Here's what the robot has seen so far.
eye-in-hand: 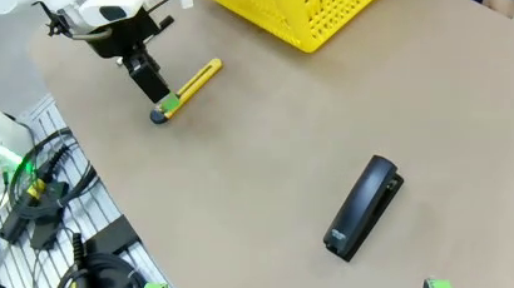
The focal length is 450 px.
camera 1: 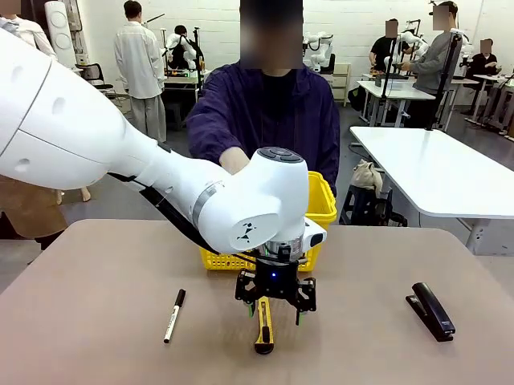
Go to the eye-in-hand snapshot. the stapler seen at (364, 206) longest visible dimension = 11.7 cm
